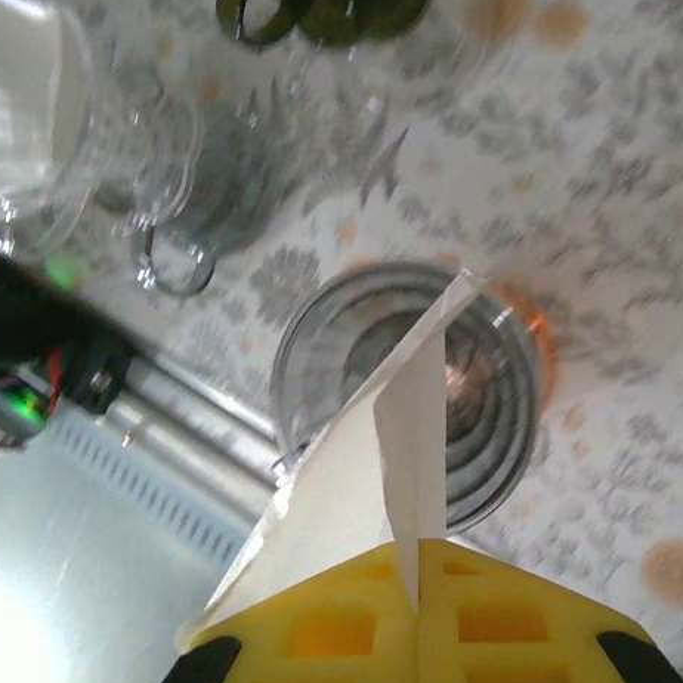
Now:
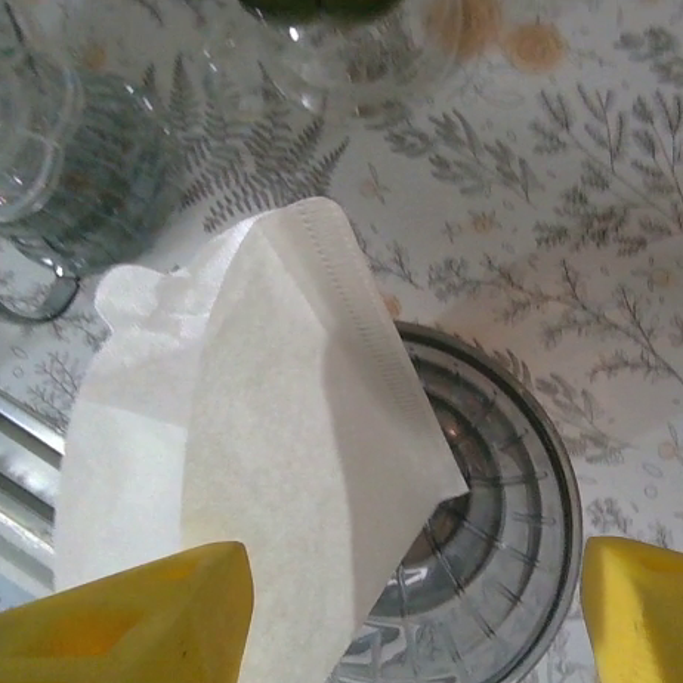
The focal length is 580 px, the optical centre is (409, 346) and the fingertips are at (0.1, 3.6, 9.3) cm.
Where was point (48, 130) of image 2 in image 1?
[183, 154]
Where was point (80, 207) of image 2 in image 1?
[209, 207]
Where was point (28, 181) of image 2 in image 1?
[173, 192]
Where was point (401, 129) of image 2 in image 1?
[450, 113]
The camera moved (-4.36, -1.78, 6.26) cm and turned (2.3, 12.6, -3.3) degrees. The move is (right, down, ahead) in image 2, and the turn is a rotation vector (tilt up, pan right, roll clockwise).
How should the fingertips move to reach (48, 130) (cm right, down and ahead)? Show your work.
Same point in image 1: (183, 154)
Lens distortion: too large to triangulate
Estimated depth: about 22.4 cm
Right of the camera: about -14.2 cm
Down from the camera: about -8.5 cm
Offset = (right, down, depth) - fingertips = (-14.2, -8.5, 22.4) - (0.1, 3.6, 9.3) = (-14.3, -12.1, 13.1) cm
Between the fingers? no
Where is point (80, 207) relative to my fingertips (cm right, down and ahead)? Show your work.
Same point in image 1: (209, 207)
Lens distortion: small, but the point shifts too little to triangulate reliably
Estimated depth: about 26.3 cm
Right of the camera: about -15.1 cm
Down from the camera: about -6.4 cm
Offset = (right, down, depth) - fingertips = (-15.1, -6.4, 26.3) - (0.1, 3.6, 9.3) = (-15.2, -10.0, 17.0) cm
Between the fingers? no
